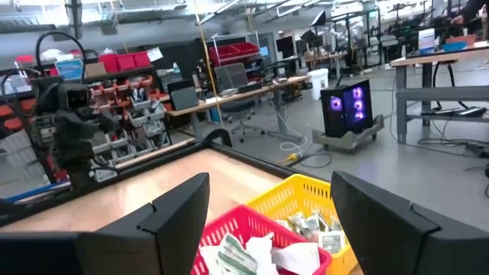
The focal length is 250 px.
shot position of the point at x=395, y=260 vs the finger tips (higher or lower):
lower
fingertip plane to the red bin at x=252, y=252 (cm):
11.6
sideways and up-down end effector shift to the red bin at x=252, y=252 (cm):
left: 0.3; down: 15.7
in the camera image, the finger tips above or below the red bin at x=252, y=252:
above
